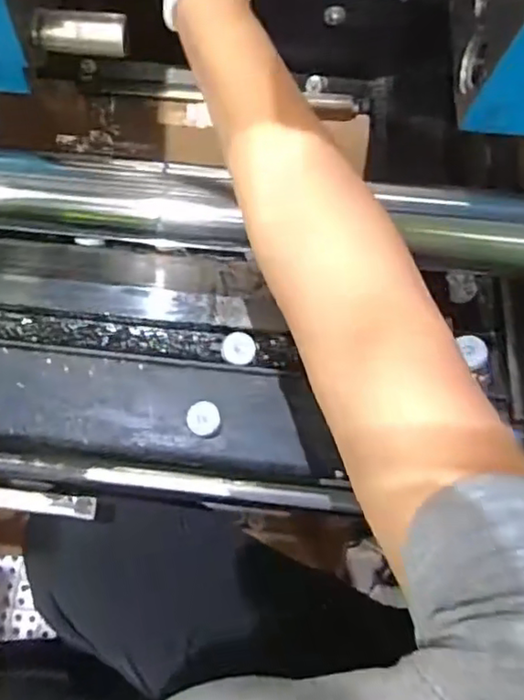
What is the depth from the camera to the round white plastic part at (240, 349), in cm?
55.2
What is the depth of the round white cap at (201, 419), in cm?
52.9
